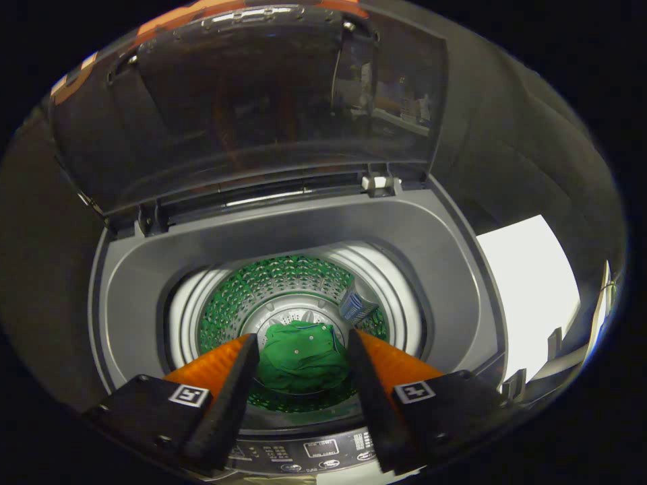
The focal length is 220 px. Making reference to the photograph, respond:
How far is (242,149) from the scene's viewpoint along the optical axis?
0.166 m

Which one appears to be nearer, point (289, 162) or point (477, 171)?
point (289, 162)

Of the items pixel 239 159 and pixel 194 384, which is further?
pixel 239 159

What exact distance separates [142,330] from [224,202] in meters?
0.185

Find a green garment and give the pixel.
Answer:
(300,360)

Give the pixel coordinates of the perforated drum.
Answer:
[270, 286]

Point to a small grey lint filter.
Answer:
(356, 304)

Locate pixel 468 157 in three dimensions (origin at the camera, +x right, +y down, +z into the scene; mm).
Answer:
(670, -439, 737)

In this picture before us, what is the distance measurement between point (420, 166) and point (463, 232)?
3.86 inches

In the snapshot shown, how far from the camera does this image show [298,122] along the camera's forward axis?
16.0 cm

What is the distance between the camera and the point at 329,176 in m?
0.213

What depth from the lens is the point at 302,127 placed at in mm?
164

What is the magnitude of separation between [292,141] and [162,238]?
0.547ft

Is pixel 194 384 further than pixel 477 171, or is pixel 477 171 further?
pixel 477 171

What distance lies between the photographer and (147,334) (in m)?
0.152

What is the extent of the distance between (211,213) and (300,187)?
95mm

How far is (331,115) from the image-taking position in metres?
0.160

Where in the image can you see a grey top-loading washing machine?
(452, 269)

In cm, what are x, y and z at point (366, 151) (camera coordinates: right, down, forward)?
(4.6, -10.4, 19.8)

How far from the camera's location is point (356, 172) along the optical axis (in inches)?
8.58

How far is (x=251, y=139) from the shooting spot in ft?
0.527
